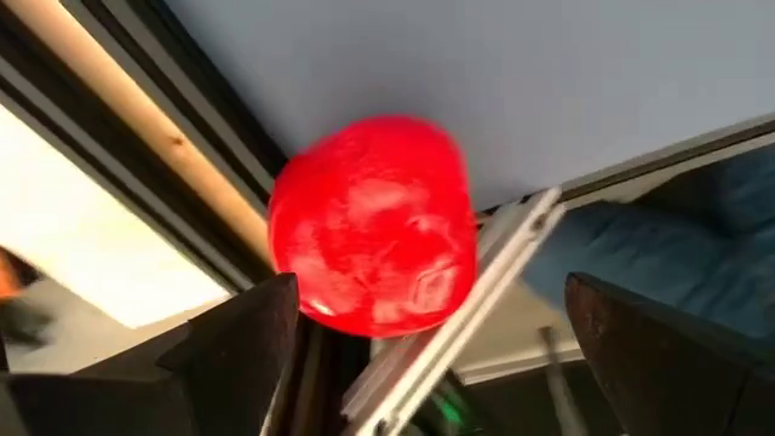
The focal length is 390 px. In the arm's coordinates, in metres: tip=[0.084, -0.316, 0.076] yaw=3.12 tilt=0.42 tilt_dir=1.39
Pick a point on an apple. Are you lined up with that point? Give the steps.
Apple: pixel (372, 224)
Spot straight below the gripper: (427, 243)
Offset right in the picture: about -0.018 m
Offset up in the picture: about 0.005 m
Picture right, in the arm's axes = (cos(yaw), sin(yaw)) = (cos(3.12), sin(3.12)) = (-1.000, 0.022)
Picture up, in the arm's axes = (-sin(yaw), cos(yaw)) = (-0.022, -1.000)
Move = offset right * picture right + offset up * picture up = -0.018 * (-1.000, 0.022) + 0.005 * (-0.022, -1.000) = (0.018, -0.005) m
Goal = tip + move = (0.084, -0.316) + (0.018, -0.005) = (0.102, -0.321) m
Length of the move = sqrt(0.018^2 + (-0.005)^2) = 0.019 m
Lined up (within 0.02 m)? 0.019 < 0.02, so yes
